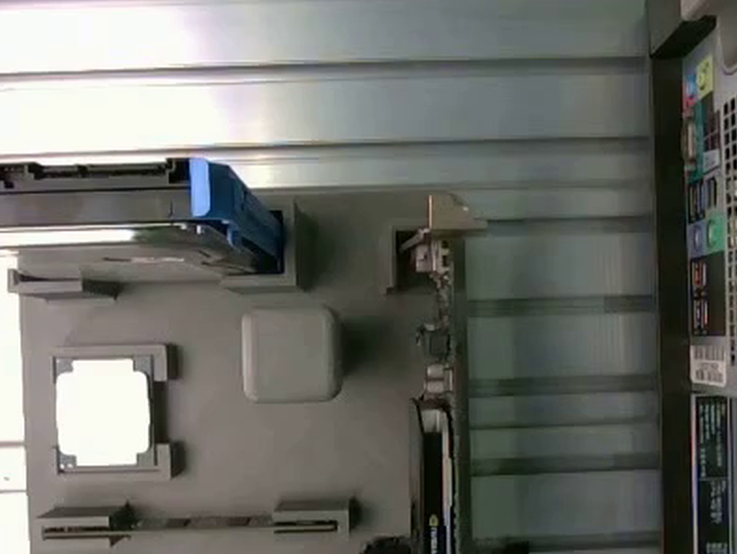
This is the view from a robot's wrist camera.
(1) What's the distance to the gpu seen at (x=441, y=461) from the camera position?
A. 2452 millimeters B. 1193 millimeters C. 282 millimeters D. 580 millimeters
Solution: C
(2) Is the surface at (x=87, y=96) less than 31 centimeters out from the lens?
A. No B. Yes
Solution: A
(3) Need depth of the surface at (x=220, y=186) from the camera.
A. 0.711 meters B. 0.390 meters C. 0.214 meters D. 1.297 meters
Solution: C
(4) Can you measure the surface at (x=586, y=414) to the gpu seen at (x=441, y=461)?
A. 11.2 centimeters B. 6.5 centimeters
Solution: A
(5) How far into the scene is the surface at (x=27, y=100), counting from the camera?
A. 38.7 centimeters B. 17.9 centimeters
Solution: A
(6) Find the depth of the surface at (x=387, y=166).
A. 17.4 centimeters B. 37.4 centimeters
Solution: B
